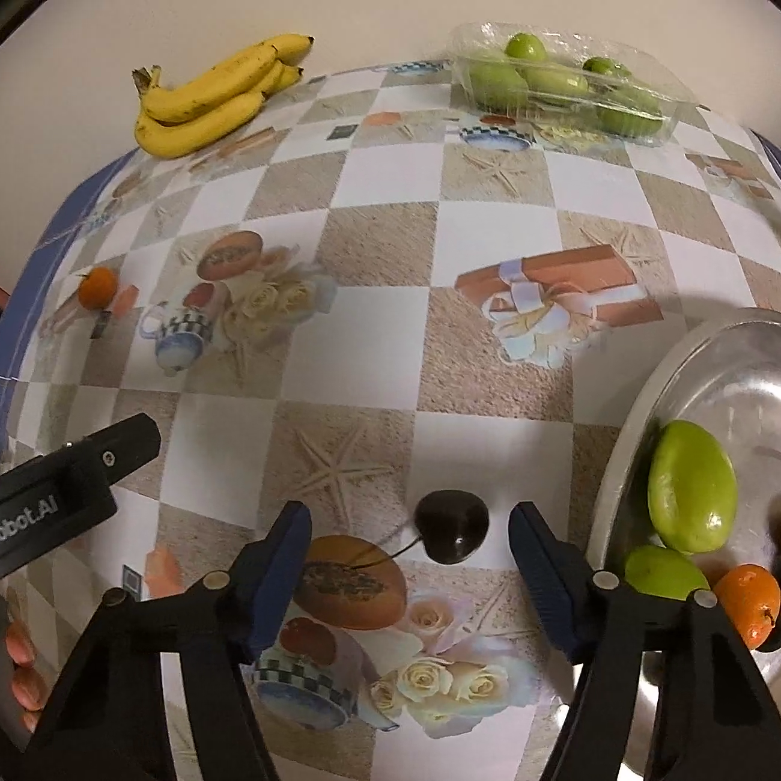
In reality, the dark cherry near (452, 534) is 3 centimeters wide.
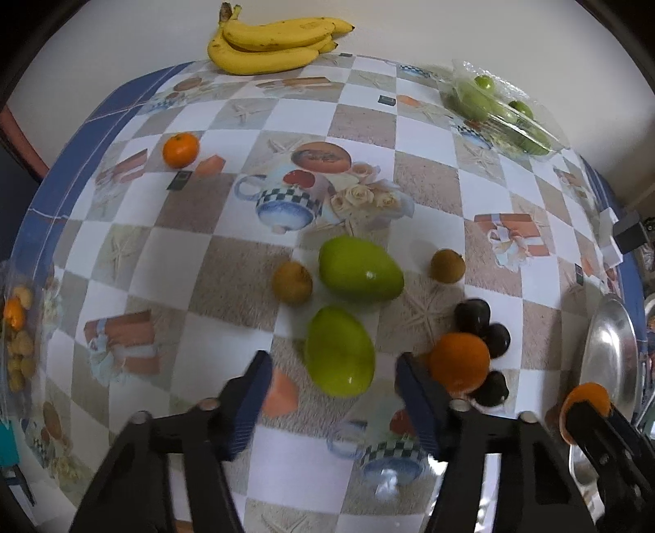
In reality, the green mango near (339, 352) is 4 centimeters wide.
